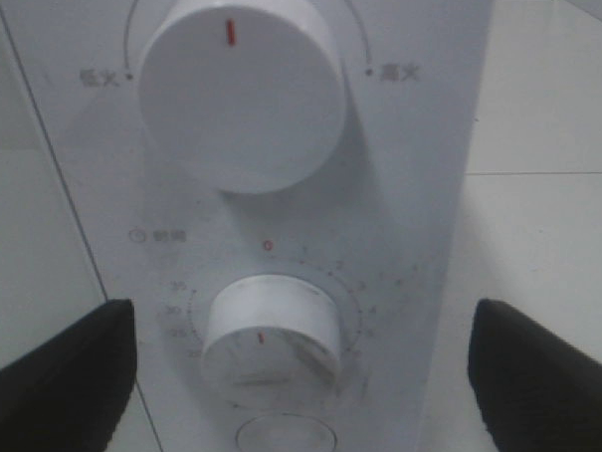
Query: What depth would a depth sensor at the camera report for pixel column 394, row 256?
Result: 0.128m.
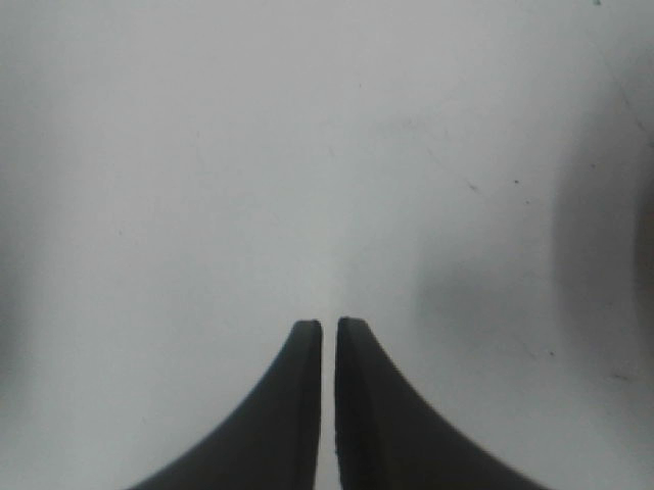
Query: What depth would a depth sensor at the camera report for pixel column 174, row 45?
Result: 0.228m.
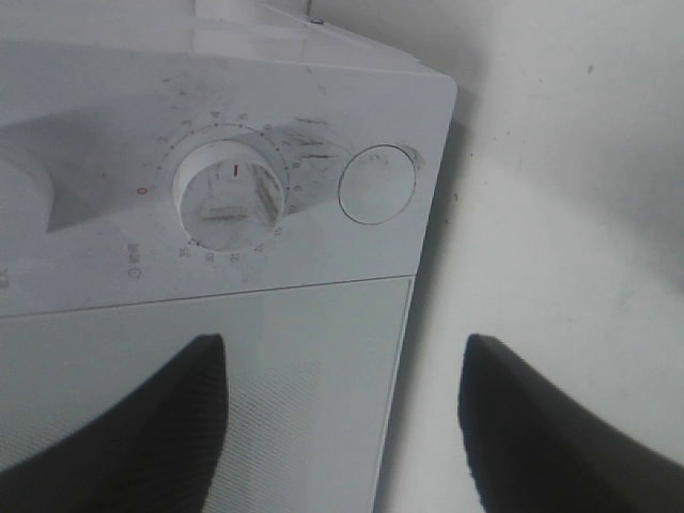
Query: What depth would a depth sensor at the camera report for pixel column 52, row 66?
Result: 0.162m.
